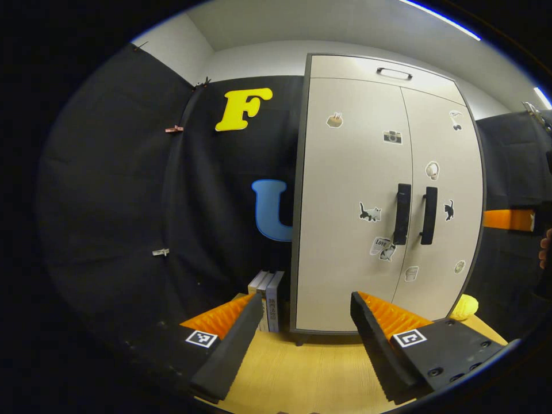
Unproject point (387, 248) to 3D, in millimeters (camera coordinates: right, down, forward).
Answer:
(249, 107, 349)

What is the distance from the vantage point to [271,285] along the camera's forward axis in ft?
1.81

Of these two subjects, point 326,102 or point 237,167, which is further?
point 237,167

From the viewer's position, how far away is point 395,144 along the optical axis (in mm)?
334

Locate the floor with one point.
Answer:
(307, 368)

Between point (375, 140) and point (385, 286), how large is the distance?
40.0 cm

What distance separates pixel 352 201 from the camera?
0.37 metres

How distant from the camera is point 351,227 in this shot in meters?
0.37

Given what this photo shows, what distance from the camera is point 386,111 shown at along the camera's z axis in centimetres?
33.3

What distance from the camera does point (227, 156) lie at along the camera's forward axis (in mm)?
854

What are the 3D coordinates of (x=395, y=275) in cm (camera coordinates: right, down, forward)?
(27.9, 18.9, 34.4)

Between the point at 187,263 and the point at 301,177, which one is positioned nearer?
the point at 301,177

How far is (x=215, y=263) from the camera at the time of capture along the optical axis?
90.0 centimetres

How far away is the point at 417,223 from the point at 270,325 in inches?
24.12

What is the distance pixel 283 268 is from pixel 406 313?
30.79 inches

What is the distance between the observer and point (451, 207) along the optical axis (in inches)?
11.59

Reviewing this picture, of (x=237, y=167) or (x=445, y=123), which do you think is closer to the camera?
(x=445, y=123)

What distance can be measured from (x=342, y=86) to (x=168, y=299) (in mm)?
1307
